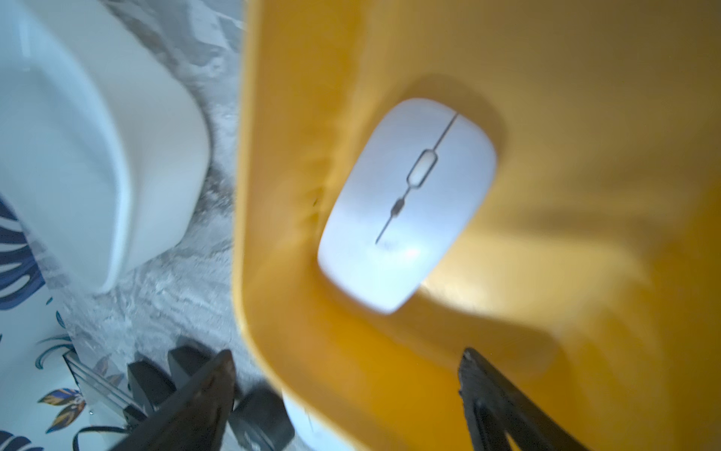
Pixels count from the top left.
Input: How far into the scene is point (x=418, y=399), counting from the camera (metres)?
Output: It's 0.133 metres away.
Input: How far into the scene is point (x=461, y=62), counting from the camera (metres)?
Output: It's 0.110 metres away.
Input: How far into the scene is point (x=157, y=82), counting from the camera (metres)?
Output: It's 0.153 metres away.
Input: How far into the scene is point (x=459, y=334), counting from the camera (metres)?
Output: It's 0.147 metres away.
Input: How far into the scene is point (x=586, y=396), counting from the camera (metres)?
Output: It's 0.109 metres away.
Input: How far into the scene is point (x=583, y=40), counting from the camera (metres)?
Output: It's 0.094 metres away.
